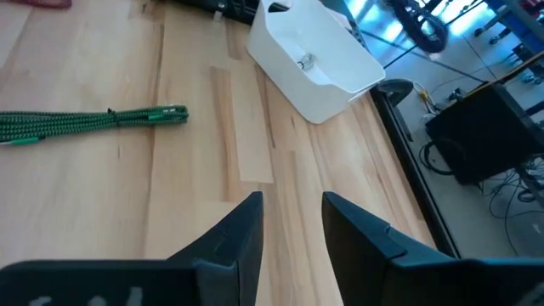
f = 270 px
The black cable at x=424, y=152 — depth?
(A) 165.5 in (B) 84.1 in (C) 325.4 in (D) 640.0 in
(B) 84.1 in
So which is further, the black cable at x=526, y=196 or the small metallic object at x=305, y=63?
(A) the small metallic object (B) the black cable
(B) the black cable
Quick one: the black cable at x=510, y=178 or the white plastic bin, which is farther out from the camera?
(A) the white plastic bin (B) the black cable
(B) the black cable
